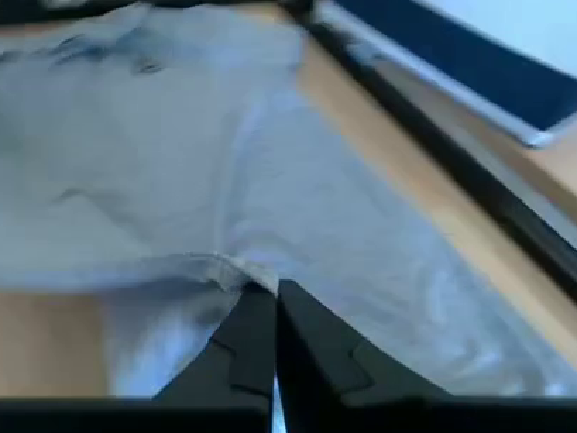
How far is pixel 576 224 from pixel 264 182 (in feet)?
1.074

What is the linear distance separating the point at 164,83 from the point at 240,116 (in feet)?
0.333

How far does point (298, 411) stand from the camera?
0.082m

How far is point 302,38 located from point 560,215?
401 millimetres

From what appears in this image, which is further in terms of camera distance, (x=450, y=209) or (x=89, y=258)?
(x=450, y=209)

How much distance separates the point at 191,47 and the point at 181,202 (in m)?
0.262

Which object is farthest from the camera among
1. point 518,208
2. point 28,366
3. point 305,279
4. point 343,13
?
point 343,13

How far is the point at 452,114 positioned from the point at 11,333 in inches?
21.32

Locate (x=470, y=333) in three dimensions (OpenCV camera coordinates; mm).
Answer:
(152, 99, 404)

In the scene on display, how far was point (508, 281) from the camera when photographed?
1.489 feet

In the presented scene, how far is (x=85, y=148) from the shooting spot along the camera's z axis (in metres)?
0.433

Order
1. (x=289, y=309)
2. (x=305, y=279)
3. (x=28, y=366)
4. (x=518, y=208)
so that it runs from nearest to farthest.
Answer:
(x=289, y=309) < (x=28, y=366) < (x=305, y=279) < (x=518, y=208)

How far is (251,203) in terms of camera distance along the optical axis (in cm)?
43.7

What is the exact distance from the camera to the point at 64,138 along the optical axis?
435 mm

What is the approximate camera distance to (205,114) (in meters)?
0.509

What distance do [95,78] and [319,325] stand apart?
1.703ft

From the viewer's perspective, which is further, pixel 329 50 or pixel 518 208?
pixel 329 50

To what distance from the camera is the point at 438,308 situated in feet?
1.357

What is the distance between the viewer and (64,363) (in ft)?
0.979

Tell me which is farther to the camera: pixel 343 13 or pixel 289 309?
pixel 343 13

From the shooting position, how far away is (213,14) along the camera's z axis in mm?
654

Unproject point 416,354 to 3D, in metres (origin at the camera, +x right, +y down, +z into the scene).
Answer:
(0.101, 0.111, 0.378)

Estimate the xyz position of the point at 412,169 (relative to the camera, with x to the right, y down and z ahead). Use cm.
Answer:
(13.5, -5.1, 53.1)
